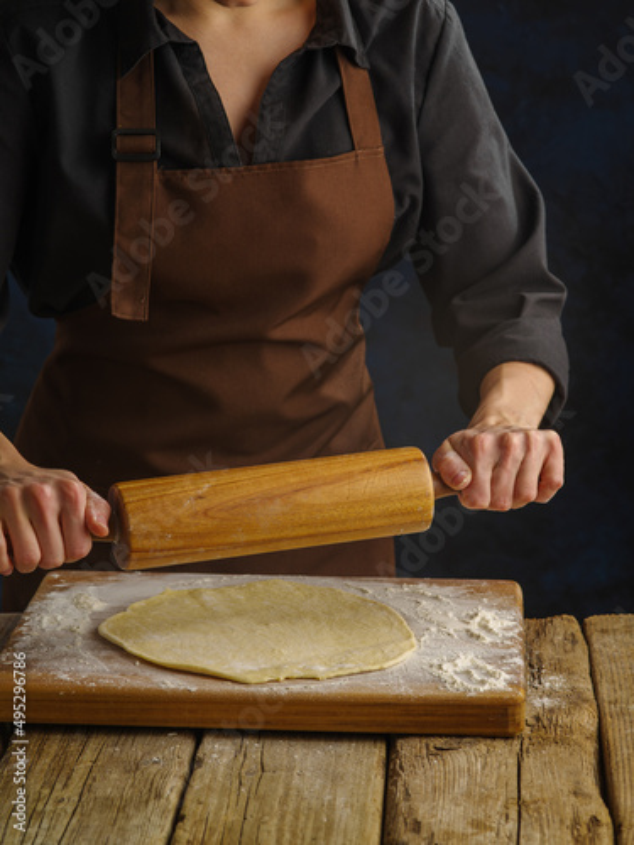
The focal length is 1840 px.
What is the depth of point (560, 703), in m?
1.392
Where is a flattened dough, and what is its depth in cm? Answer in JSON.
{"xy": [264, 631], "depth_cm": 145.9}
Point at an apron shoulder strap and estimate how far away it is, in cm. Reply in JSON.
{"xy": [134, 191], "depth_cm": 158.6}
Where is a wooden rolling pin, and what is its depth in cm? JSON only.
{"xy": [271, 509], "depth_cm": 138.2}
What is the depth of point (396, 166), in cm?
169.0
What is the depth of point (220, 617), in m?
1.486
